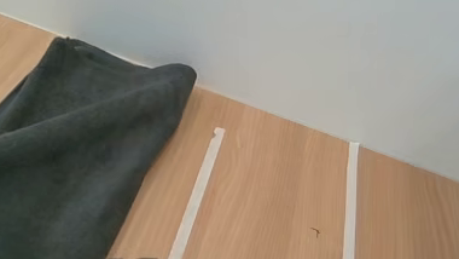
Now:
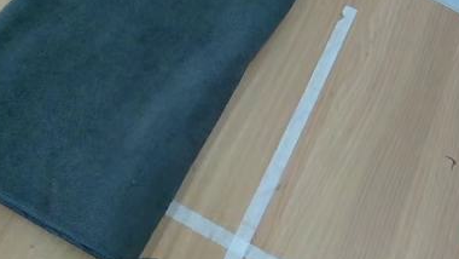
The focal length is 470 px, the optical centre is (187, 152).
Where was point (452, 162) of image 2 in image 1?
[316, 232]
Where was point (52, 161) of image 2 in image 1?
out of view
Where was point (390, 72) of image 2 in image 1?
[257, 171]
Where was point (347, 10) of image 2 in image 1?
[217, 130]
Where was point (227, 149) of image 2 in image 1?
[134, 242]
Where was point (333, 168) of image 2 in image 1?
[223, 247]
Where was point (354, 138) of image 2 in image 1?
[236, 222]
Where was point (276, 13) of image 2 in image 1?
[161, 136]
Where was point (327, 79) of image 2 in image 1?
[209, 181]
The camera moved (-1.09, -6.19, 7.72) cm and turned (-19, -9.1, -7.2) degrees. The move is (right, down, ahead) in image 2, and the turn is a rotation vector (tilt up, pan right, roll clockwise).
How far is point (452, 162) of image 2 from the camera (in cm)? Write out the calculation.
Same point in image 1: (316, 232)
Lens distortion: small
With the camera's turn undone = (316, 232) rotated by (19, 9.1, 7.2) degrees = (398, 96)
Disparity in y = 96 − 162 = -66 px
Pixels from centre = 96 − 152 = -56 px
Depth = (focal length × move down − pixels from centre × move ahead) ÷ disparity = (470 × (-6.19) − (-56) × 7.72) ÷ (-66) = (-2909.3 − (-432.32)) ÷ (-66) = -2476.98 ÷ (-66) = 37.5 cm
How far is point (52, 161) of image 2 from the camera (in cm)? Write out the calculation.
Same point in image 1: out of view, so can't triangulate
Estimated depth ≈ 32.1 cm
